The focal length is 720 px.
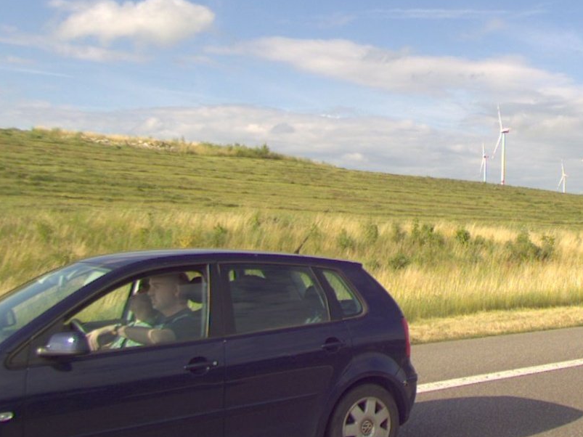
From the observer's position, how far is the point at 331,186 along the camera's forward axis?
59288 mm

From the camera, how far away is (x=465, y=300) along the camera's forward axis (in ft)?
52.3

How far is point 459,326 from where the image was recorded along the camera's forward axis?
12062 millimetres

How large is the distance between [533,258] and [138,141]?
187 ft

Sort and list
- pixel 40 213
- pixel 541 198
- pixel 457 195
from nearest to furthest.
pixel 40 213
pixel 457 195
pixel 541 198

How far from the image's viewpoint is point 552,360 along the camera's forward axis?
8.73m

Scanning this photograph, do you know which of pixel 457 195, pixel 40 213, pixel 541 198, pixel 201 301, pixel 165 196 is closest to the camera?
pixel 201 301

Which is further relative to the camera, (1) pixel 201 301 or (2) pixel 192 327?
(1) pixel 201 301

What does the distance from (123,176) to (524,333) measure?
3941 cm

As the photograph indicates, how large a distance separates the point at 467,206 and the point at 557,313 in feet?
147

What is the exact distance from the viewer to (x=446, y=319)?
14.8m

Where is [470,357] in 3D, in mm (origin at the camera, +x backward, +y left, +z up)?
(-9216, -2341, -1761)

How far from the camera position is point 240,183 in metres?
53.2

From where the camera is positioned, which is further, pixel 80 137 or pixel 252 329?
pixel 80 137

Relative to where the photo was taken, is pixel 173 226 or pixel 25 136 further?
pixel 25 136

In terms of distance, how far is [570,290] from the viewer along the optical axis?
17.7m

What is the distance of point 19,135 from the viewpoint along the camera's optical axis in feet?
219

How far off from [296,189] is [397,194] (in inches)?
406

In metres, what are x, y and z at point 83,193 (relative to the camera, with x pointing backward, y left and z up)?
(-41.26, 10.77, 1.24)

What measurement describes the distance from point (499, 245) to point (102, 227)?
1882 centimetres

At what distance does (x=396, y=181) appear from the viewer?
2880 inches

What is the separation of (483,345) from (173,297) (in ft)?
21.6

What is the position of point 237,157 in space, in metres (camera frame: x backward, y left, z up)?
(-78.87, 5.41, 6.10)
